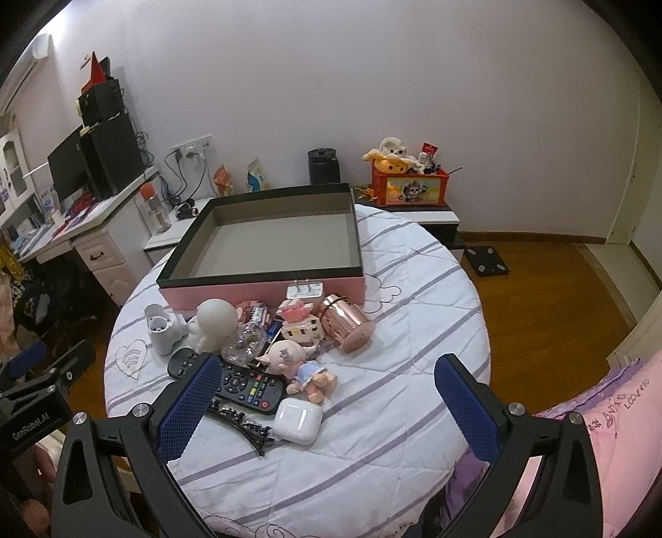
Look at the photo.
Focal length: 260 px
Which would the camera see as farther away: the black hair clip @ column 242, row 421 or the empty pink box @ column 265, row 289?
The empty pink box is further.
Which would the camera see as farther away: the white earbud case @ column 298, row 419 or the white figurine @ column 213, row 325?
The white figurine is further.
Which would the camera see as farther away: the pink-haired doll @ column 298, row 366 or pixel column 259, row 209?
Pixel column 259, row 209 is further.
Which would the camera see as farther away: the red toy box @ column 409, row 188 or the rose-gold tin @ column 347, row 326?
The red toy box is further.
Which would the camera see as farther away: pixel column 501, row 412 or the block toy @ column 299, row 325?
The block toy @ column 299, row 325 is further.
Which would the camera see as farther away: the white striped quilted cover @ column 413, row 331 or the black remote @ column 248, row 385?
The white striped quilted cover is further.
